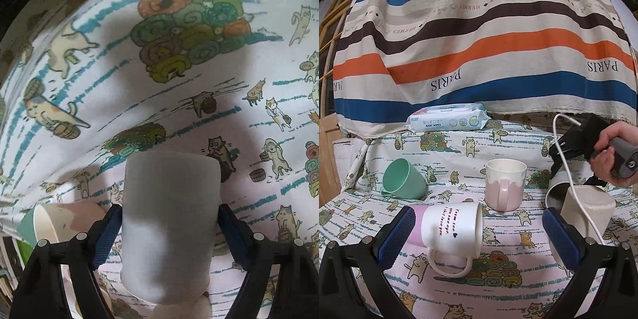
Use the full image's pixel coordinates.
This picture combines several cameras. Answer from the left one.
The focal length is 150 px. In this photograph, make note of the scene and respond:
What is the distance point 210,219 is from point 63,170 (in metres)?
0.173

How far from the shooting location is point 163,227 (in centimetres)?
8.2

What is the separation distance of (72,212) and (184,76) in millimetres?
174

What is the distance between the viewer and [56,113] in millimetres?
76

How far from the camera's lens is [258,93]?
13.4 centimetres

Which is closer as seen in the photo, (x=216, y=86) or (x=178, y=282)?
(x=178, y=282)

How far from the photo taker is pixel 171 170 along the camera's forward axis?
0.287 ft

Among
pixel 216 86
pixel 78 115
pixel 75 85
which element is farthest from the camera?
pixel 216 86

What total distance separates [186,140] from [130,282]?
147 mm

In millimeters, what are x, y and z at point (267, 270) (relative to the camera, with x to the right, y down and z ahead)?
(46, 48, 39)

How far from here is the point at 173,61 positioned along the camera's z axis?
0.073m

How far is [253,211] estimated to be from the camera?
0.124 m

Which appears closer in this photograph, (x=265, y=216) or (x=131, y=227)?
(x=131, y=227)

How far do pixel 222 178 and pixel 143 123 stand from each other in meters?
0.095

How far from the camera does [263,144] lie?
0.131 m

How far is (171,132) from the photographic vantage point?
0.566 feet

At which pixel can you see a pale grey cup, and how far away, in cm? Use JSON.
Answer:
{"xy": [170, 221], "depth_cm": 8.2}

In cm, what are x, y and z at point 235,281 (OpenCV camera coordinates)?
(8.4, 14.0, 11.3)
